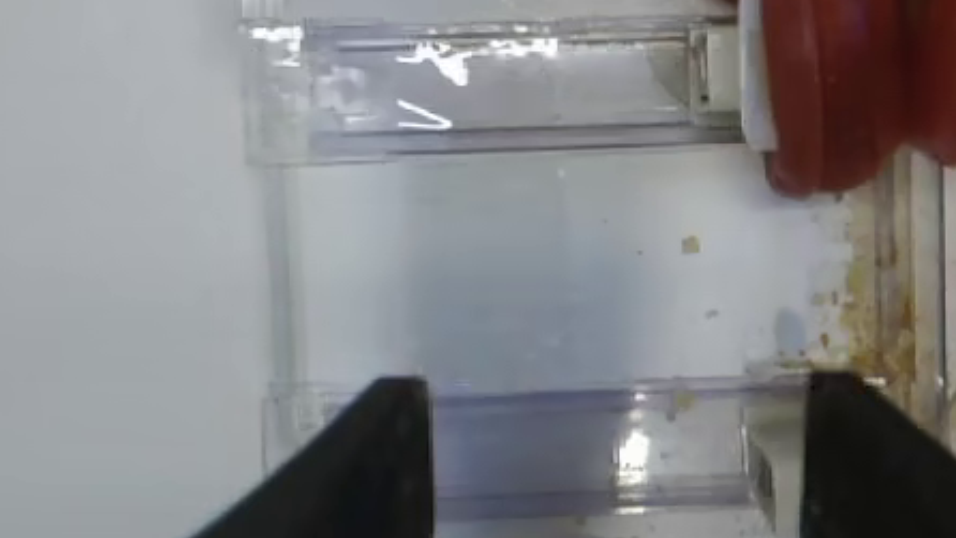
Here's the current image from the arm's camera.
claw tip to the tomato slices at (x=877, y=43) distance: 143 millimeters
